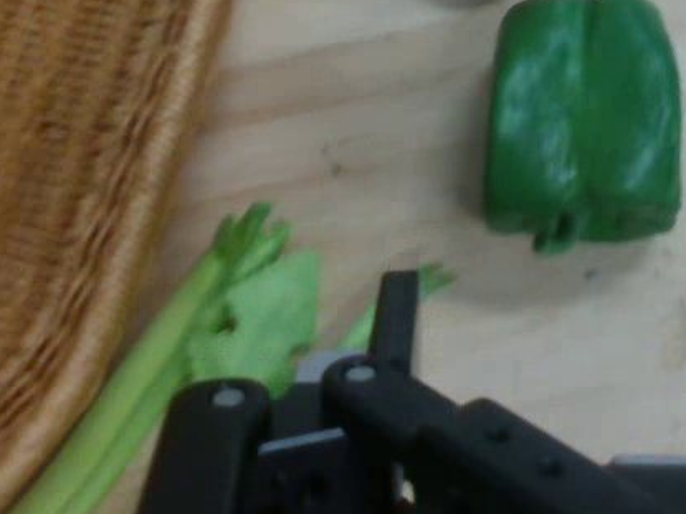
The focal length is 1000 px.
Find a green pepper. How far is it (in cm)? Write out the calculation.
Pixel: (585, 123)
Edges: (490, 121), (680, 121)
Span in pixels = 680 - 490 = 190 px
Real span ≈ 5.7 cm
Depth = focal length * real span / span in pixels = 1000 * 5.7 / 190 = 30.0 cm
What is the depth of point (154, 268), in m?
0.356
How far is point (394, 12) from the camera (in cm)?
37.5
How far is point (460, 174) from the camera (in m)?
0.359
